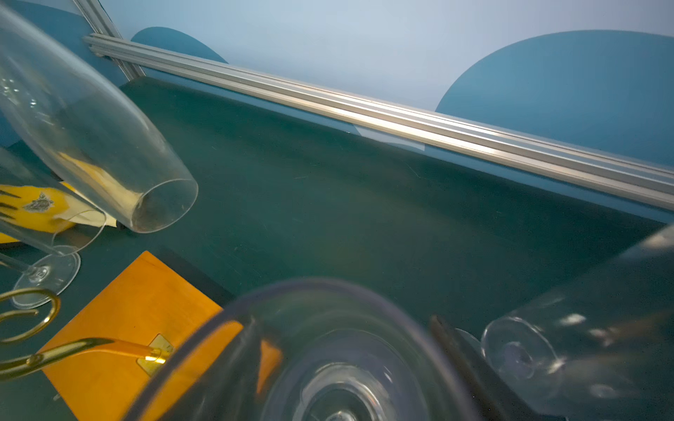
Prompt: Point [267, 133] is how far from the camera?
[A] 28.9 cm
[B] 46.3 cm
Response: [B]

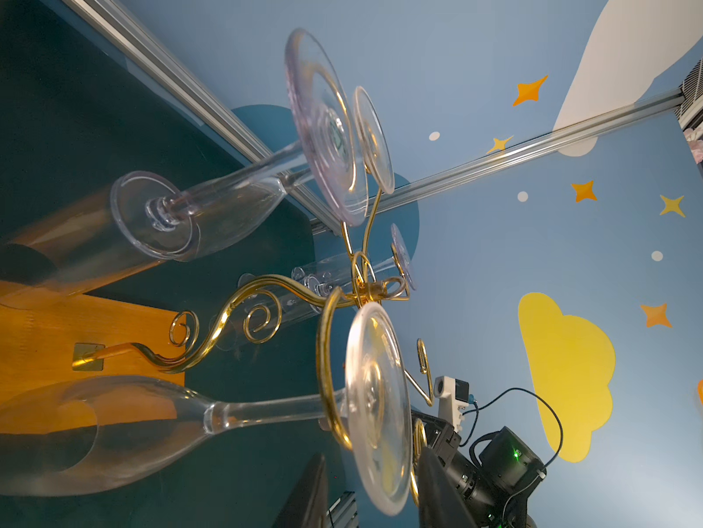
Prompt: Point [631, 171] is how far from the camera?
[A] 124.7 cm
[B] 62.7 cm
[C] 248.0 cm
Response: [B]

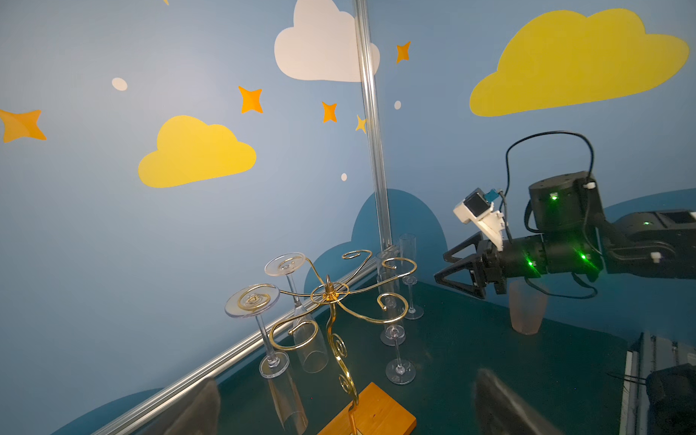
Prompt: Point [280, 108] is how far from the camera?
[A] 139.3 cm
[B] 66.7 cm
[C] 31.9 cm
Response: [B]

